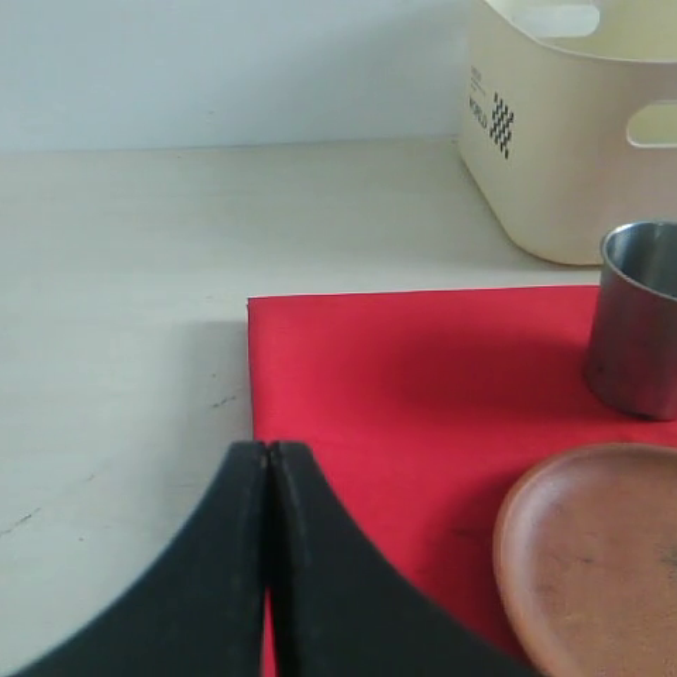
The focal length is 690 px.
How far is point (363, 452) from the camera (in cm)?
33.5
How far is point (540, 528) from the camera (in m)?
0.29
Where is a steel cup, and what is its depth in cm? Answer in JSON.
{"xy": [655, 319], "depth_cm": 31.4}
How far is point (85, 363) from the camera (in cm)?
40.6
